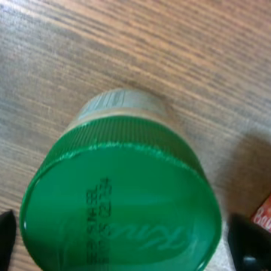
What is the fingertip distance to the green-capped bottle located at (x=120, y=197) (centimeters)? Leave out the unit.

2.5

